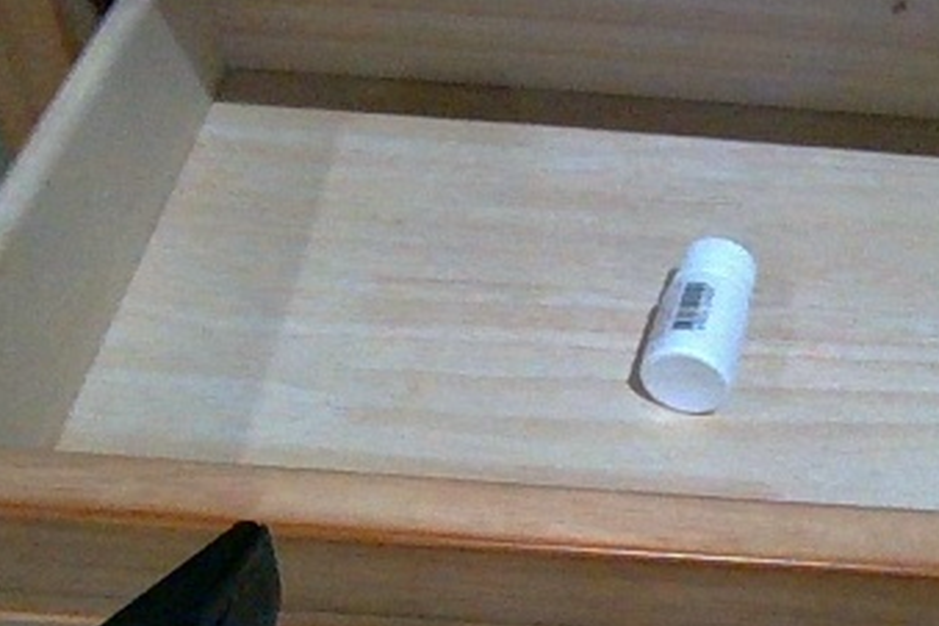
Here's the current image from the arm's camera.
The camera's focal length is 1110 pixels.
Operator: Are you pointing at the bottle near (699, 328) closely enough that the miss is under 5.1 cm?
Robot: Nope
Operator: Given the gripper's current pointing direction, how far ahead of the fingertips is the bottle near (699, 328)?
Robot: ~226 mm
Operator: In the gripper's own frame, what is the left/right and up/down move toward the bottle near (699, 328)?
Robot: Right 18 mm; down 101 mm
